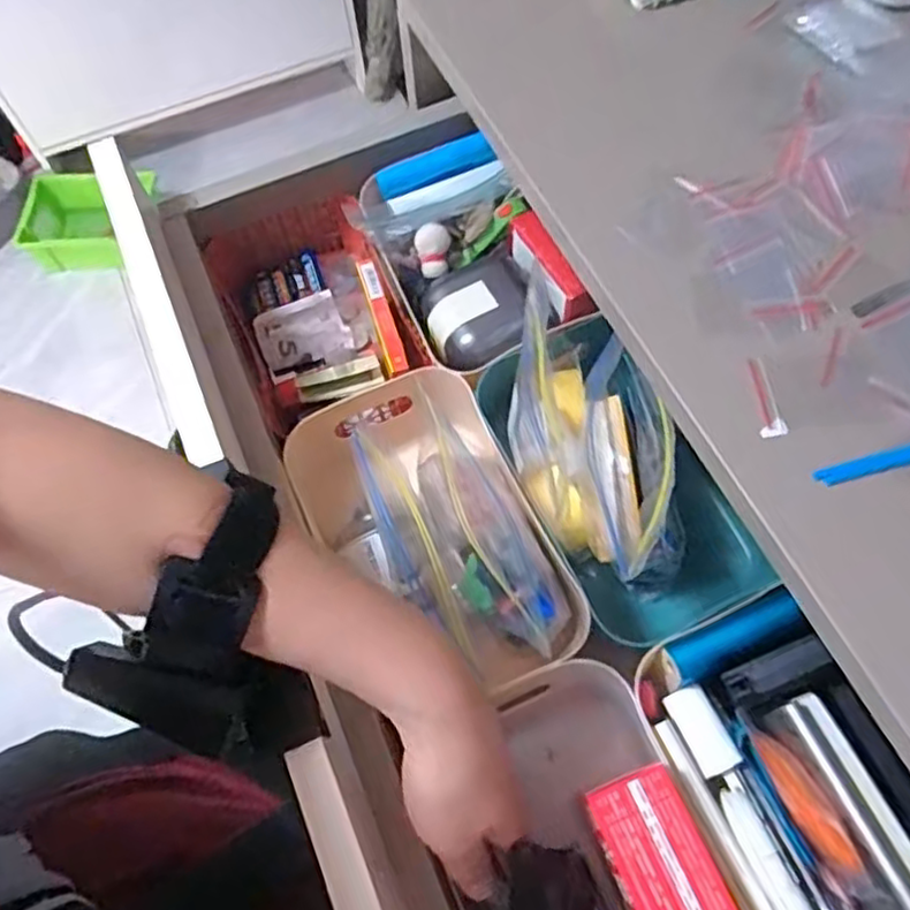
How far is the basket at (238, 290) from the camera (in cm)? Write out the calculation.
Edge pixels: (205, 236), (294, 426)
Real size ≈ 15.9 cm
Apparent size = √((294 - 205)² + (426 - 236)²) = 210 px
Focal length ≈ 740 px
Depth = focal length × real size / apparent size = 740 × 15.9 / 210 = 56.0 cm
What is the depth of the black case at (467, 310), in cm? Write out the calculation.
Edge pixels: (427, 333), (526, 284)
Real size ≈ 7.5 cm
Apparent size = √((526 - 427)² + (333 - 284)²) = 110 px
Depth = focal length × real size / apparent size = 740 × 7.5 / 110 = 50.5 cm
